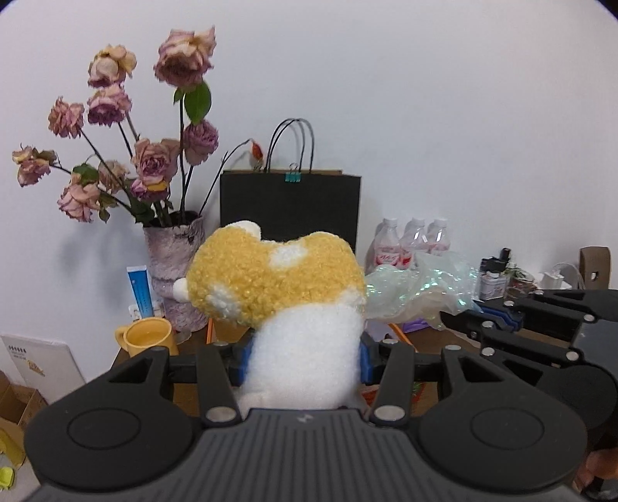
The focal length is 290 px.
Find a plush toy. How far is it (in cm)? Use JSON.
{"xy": [299, 292], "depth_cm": 12.7}
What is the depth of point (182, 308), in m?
0.553
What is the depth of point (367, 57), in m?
0.516
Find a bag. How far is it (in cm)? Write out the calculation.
Pixel: (294, 202)
Edge pixels: (224, 171), (359, 189)
Size in the image = √((359 − 224)² + (189 − 171)²) = 136 px
Real size ≈ 24.4 cm
Distance = focal length × real size / size in the image = 290 × 24.4 / 136 = 52.0 cm
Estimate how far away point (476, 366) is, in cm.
7.8
